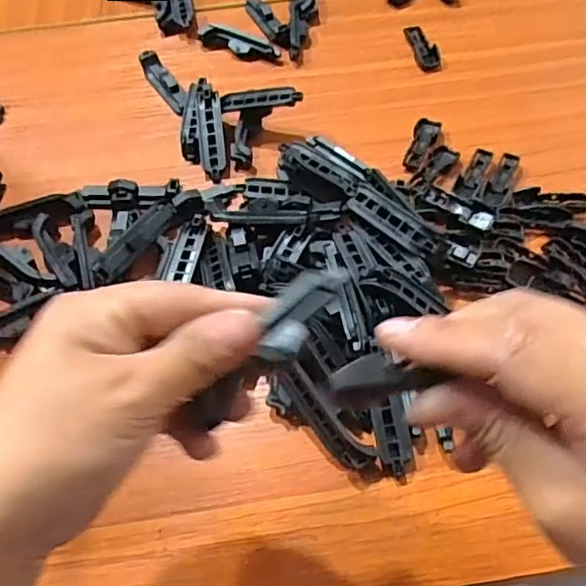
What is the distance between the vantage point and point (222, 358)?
0.194 metres

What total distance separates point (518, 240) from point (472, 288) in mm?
48

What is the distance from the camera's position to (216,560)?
0.291 m

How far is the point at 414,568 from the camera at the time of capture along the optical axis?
11.36 inches

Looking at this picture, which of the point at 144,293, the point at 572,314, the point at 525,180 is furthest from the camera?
the point at 525,180

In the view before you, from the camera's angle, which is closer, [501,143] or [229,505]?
[229,505]

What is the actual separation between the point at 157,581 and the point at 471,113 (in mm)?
389

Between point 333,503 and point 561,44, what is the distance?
430 mm

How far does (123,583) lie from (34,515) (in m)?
0.134

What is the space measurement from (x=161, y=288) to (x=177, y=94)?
317 mm

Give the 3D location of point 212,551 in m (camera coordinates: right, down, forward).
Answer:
(-0.040, 0.129, 0.294)

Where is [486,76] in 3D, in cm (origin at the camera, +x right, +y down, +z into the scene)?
(16.0, -17.9, 48.4)

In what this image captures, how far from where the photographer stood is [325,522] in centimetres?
30.1

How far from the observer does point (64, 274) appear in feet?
1.209

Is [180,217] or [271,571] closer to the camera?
[271,571]

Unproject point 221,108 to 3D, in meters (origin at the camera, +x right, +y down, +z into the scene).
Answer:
(-0.054, -0.138, 0.440)

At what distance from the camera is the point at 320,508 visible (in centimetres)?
30.5

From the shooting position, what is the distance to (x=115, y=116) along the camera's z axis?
0.477 m

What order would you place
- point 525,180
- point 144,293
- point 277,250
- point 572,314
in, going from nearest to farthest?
1. point 572,314
2. point 144,293
3. point 277,250
4. point 525,180

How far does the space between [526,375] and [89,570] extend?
0.802ft

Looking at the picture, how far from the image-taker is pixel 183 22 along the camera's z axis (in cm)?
52.0

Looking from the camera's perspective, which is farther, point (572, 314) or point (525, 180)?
point (525, 180)

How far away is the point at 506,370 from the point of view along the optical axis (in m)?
0.156
